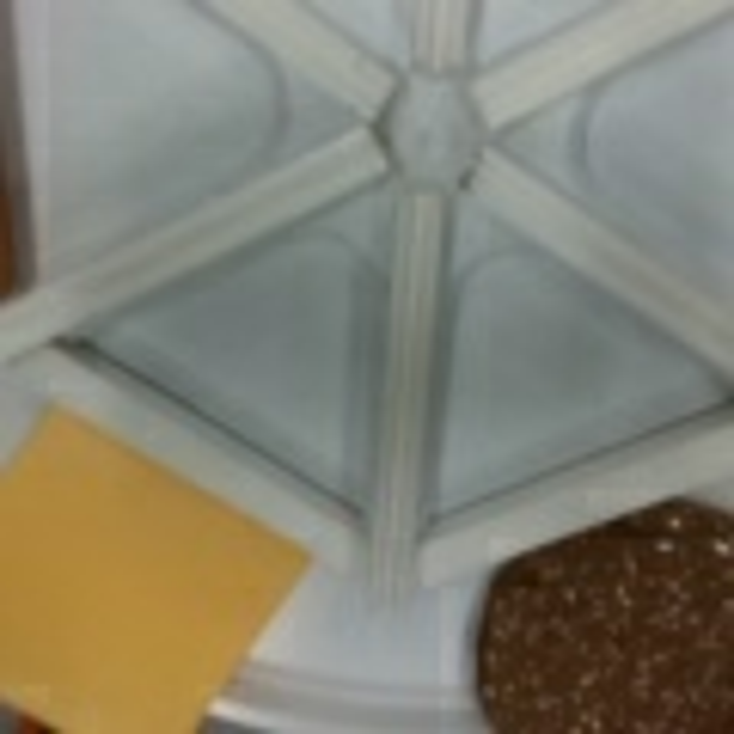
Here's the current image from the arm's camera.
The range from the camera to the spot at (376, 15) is 15.5 cm.
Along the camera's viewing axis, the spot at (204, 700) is 20.5 cm out.
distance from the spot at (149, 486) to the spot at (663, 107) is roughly 12.3 cm
